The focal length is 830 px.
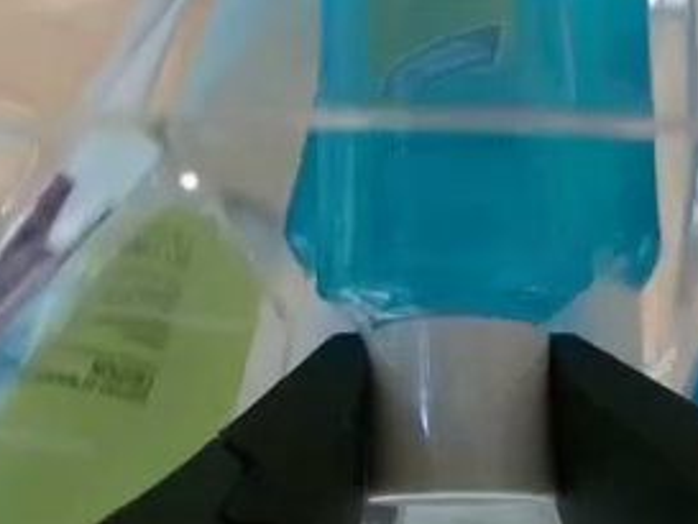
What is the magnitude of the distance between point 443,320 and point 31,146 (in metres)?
0.214

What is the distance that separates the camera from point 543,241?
0.323 feet

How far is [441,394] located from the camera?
0.094m

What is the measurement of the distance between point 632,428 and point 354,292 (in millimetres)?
37

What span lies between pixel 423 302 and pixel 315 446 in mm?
28

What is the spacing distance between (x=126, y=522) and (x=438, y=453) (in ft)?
0.127

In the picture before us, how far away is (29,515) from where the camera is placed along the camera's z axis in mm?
219

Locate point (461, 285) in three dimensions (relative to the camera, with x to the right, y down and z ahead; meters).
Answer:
(0.013, 0.003, 0.097)

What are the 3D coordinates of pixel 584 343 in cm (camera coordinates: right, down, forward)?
(2.9, 1.0, 10.1)

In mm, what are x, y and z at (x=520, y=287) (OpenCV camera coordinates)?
(20, 3, 97)

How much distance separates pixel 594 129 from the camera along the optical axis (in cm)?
10.1

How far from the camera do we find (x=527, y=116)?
0.100 meters

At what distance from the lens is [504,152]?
0.329 feet

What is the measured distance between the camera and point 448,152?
0.330 ft

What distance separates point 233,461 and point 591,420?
0.124 ft

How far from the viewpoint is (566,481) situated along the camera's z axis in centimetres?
9.6

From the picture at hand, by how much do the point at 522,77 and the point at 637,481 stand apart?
5.0 cm

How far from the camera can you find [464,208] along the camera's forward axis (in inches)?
3.90
